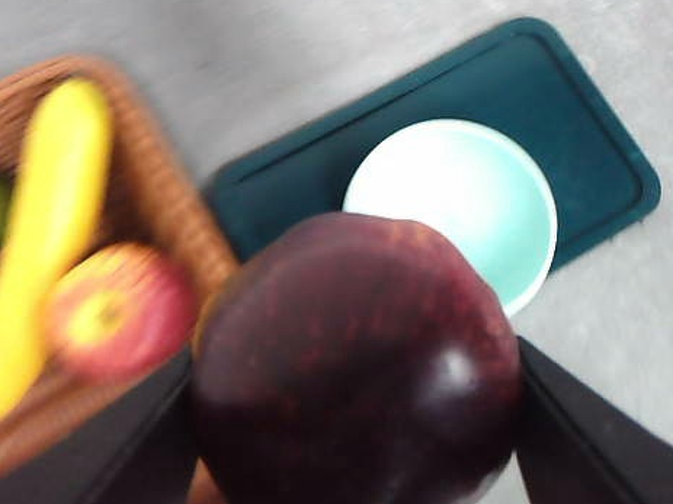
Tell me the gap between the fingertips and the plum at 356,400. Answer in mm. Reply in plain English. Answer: The Euclidean distance from the gripper fingertips to the plum at 356,400 is 31 mm.
